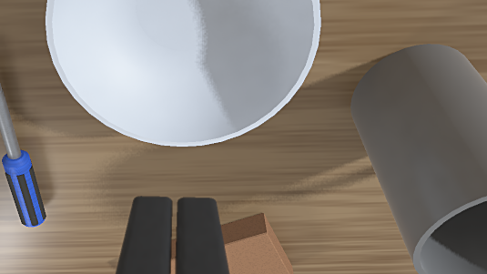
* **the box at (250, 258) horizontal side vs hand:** right
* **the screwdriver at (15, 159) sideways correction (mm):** left 107
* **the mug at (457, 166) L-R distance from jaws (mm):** right 120
